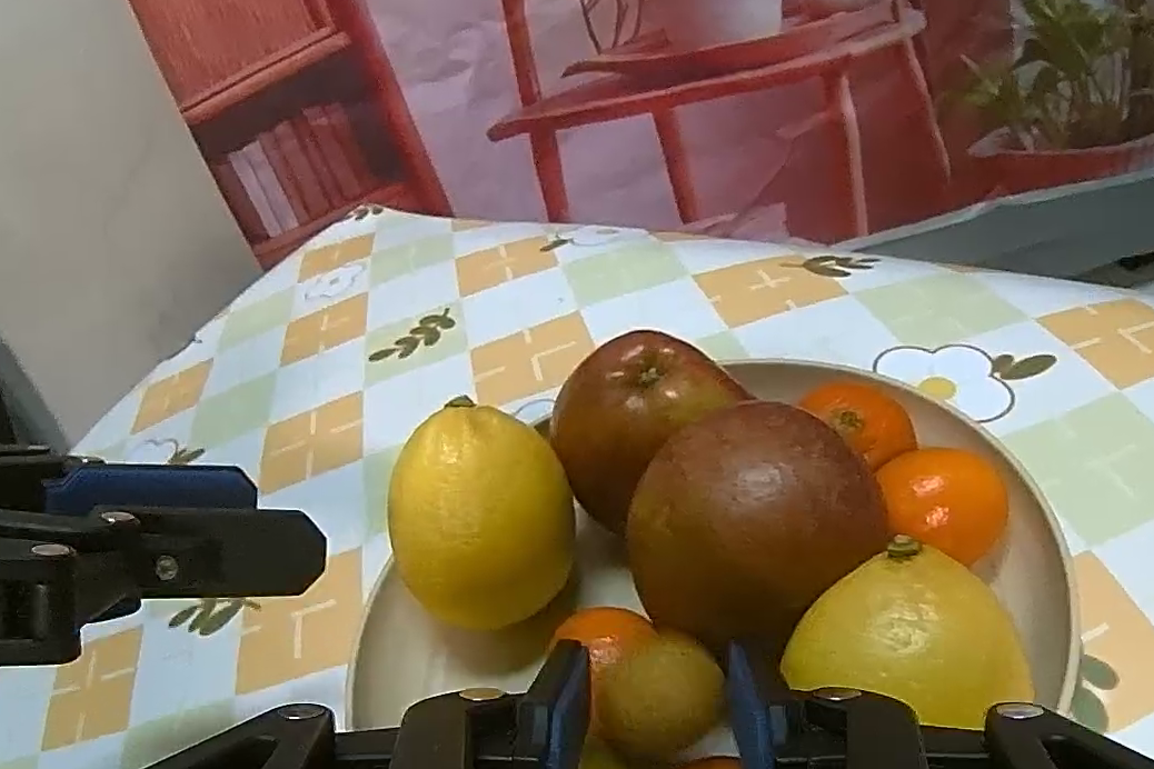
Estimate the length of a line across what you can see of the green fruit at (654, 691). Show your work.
Real size ≈ 2.4 cm
Opposite edges: (629, 653), (689, 743)
Size in the image = √((689 − 629)² + (743 − 653)²) = 108 px
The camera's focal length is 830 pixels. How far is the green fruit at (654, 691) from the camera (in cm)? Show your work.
Depth = focal length × real size ÷ size in the image = 830 × 2.4 ÷ 108 = 18.4 cm
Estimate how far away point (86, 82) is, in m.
0.849
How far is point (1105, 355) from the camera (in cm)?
28.3
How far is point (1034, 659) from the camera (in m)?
0.185
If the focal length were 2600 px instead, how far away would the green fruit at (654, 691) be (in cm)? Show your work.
Depth = focal length × real size ÷ size in the image = 2600 × 2.4 ÷ 108 = 57.8 cm
